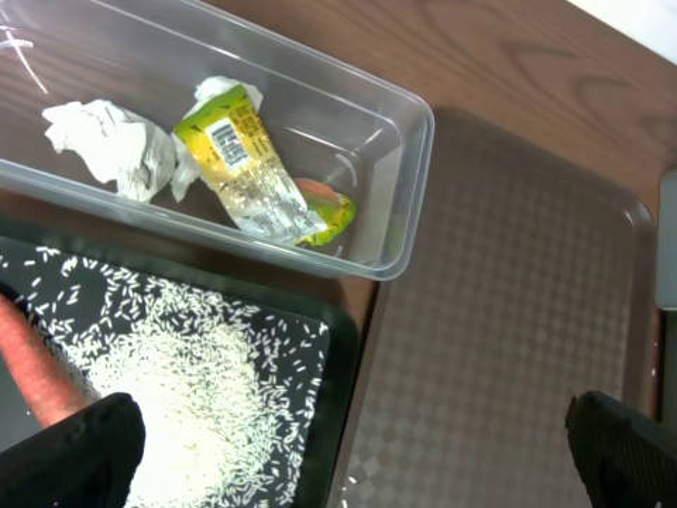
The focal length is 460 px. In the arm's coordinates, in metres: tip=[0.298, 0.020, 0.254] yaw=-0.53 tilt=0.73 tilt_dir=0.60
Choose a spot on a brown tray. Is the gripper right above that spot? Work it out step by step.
Brown tray: pixel (514, 318)
Spot straight below the gripper: (224, 362)
Offset right in the picture: about 0.263 m
Offset up in the picture: about 0.040 m
Picture right, in the arm's axes = (cos(yaw), sin(yaw)) = (cos(-0.53), sin(-0.53)) = (0.863, -0.506)
Picture up, in the arm's axes = (-sin(yaw), cos(yaw)) = (0.506, 0.863)
Move = offset right * picture right + offset up * picture up = 0.263 * (0.863, -0.506) + 0.040 * (0.506, 0.863) = (0.247, -0.099) m
New position = tip + move = (0.298, 0.020) + (0.247, -0.099) = (0.545, -0.079) m
Length of the move = sqrt(0.247^2 + (-0.099)^2) = 0.266 m
Lined up (within 0.02 m)? 0.266 >= 0.02, so no
